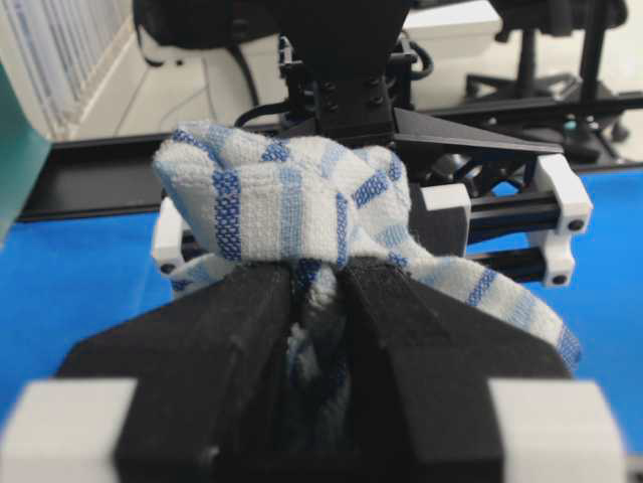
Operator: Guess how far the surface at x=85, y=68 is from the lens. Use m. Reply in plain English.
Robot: I'd say 2.43 m.
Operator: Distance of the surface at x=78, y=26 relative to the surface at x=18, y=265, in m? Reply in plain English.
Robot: Straight line: 2.01 m.
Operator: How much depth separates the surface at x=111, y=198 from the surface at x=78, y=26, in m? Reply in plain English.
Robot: Around 1.65 m deeper.
